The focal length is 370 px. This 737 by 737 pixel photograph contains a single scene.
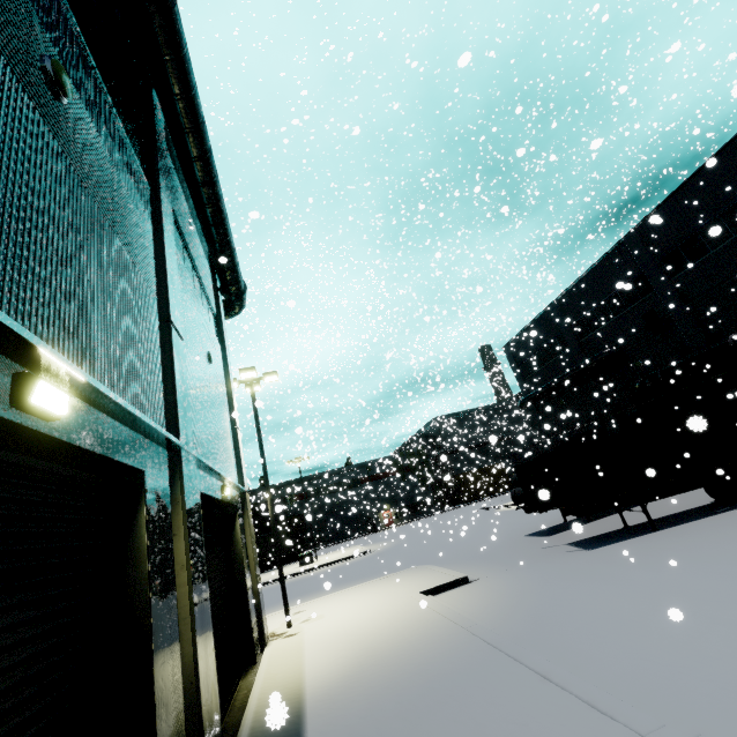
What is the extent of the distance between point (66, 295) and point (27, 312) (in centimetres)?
80

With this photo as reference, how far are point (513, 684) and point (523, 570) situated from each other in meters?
8.50

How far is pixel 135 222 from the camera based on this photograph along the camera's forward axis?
6.81 m

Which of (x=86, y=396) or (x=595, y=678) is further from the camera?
(x=595, y=678)

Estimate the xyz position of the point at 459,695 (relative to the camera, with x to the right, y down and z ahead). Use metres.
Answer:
(1.47, 5.30, 5.99)

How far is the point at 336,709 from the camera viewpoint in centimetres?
664

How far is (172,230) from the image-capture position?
894 cm

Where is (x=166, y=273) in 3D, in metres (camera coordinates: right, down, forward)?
(-4.14, -1.96, 7.59)

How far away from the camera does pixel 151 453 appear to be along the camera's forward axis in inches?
217

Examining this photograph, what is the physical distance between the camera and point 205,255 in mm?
15935

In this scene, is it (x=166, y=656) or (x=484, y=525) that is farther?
(x=484, y=525)

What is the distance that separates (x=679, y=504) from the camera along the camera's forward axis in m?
17.0

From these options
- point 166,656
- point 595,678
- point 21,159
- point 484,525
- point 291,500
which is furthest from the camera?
point 291,500

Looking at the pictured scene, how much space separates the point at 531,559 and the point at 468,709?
1049 cm

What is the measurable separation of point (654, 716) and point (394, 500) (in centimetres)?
5984

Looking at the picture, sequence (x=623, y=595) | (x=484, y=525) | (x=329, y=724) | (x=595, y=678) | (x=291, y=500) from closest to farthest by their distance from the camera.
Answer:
1. (x=595, y=678)
2. (x=329, y=724)
3. (x=623, y=595)
4. (x=484, y=525)
5. (x=291, y=500)

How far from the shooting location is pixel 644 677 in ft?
18.4

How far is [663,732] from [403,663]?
194 inches

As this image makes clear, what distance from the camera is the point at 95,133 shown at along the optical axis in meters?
5.58

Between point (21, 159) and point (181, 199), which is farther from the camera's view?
point (181, 199)

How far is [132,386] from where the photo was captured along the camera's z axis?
5230 mm

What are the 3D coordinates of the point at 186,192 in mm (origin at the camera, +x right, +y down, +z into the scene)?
(-6425, -6219, 13045)

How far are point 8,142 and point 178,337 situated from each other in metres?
4.46
